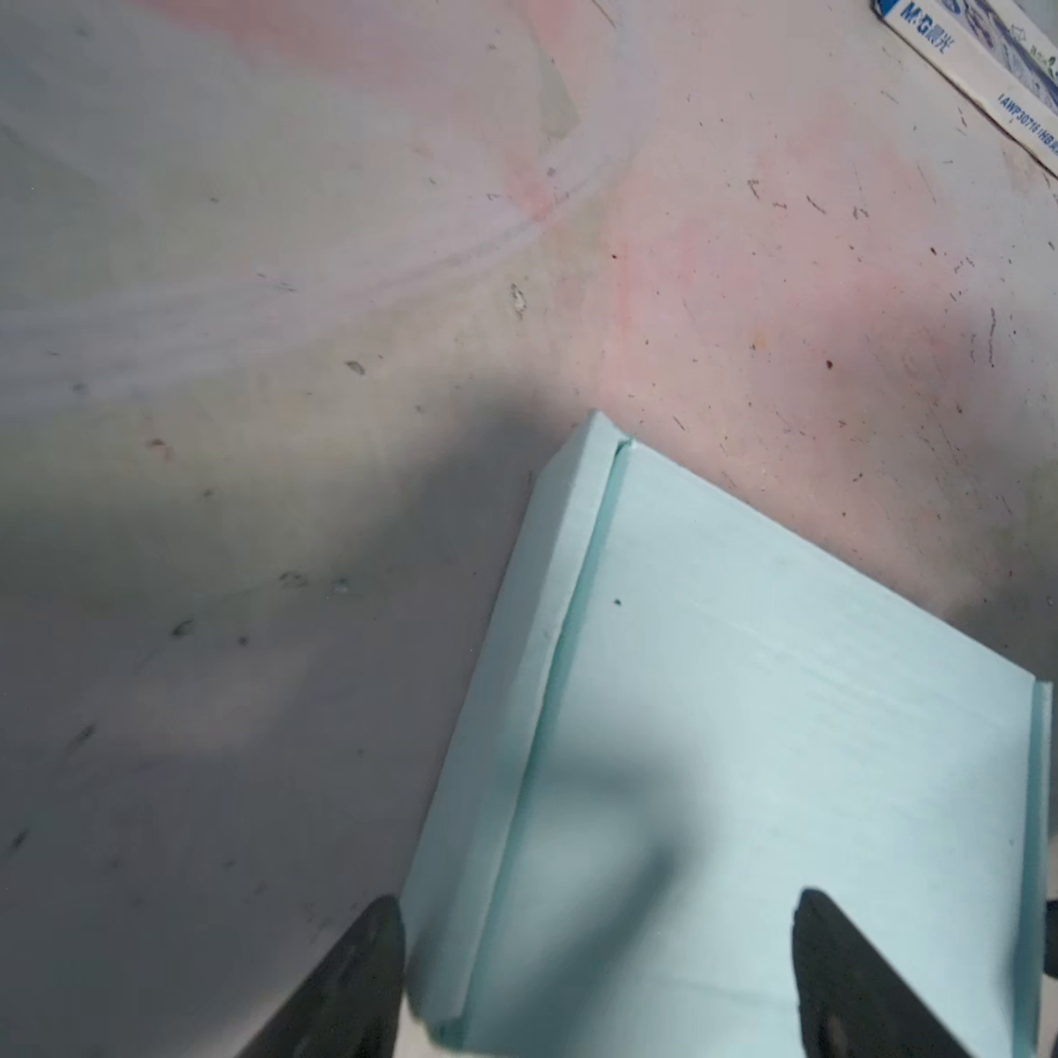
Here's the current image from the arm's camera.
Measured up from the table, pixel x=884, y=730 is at 4.2cm.
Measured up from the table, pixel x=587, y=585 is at 4.1cm.
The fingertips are 4.9cm off the table.
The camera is 14.0cm above the table.
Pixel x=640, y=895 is 4.1cm above the table.
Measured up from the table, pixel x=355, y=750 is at 0.0cm.
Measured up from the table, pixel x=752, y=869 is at 4.2cm.
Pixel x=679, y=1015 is 4.1cm above the table.
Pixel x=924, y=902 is 4.2cm above the table.
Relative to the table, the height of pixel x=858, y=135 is 0.0cm.
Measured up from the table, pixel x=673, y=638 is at 4.1cm.
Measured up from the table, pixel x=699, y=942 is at 4.1cm.
